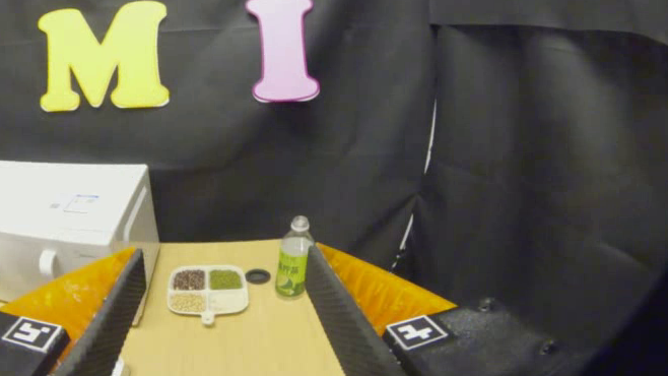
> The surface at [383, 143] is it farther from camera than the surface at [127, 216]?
yes
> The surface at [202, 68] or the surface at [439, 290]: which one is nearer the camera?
Of the surface at [202, 68] and the surface at [439, 290], the one in front from the camera's view is the surface at [202, 68].
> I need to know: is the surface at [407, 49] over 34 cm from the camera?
yes
